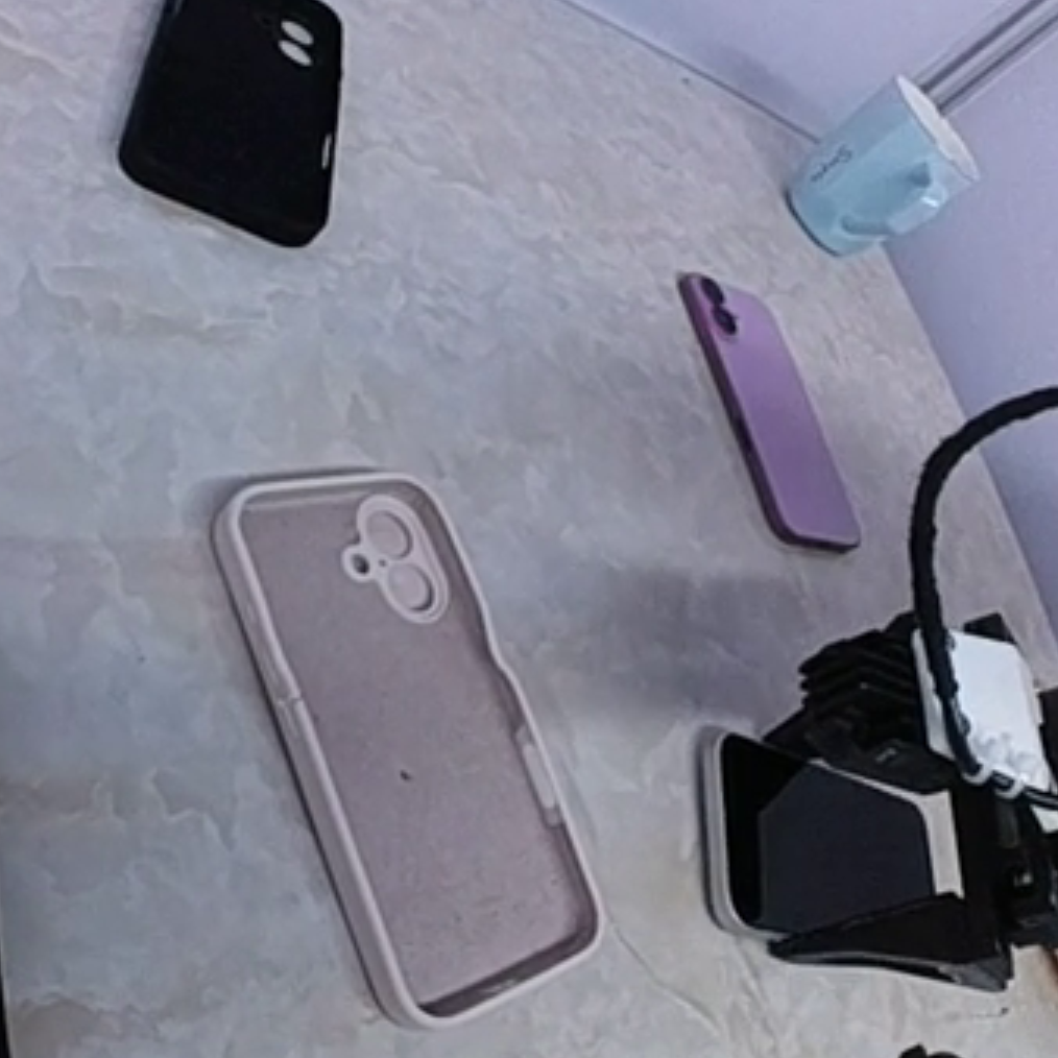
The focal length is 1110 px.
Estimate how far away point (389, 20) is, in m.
0.475
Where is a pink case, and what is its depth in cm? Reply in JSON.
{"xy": [424, 777], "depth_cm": 30.0}
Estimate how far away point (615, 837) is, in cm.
33.4
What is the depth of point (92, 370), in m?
0.294
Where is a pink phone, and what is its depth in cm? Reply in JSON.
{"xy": [780, 433], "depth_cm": 49.8}
